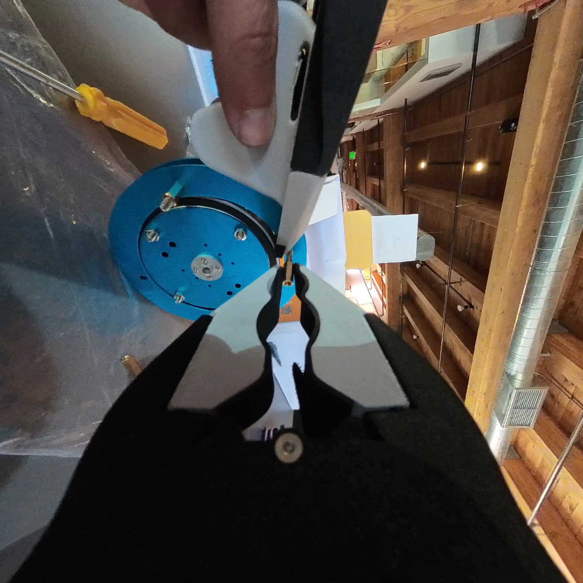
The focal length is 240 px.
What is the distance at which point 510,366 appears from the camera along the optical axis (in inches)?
110.04

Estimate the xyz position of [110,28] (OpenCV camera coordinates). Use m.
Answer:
(-0.130, -0.189, 0.175)

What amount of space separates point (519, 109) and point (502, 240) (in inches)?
57.42

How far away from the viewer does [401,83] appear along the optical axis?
3.990 meters

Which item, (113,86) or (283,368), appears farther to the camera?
(283,368)

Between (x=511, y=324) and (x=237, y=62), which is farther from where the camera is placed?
(x=511, y=324)

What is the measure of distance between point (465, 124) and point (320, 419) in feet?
14.901

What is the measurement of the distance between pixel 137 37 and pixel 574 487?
455.4cm

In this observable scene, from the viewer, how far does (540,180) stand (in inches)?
88.80

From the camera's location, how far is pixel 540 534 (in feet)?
10.101

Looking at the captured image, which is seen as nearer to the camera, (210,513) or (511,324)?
(210,513)

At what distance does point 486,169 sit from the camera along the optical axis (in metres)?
3.766

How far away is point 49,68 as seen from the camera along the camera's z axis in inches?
5.12

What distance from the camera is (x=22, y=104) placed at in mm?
116

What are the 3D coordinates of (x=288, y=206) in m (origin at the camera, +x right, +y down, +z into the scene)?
(-0.001, -0.039, 0.113)

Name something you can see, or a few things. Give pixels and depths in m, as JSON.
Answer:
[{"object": "brass standoff", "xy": [288, 274], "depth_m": 0.137}]

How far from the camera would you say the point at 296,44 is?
0.265 ft

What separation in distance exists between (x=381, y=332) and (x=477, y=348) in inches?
166.51
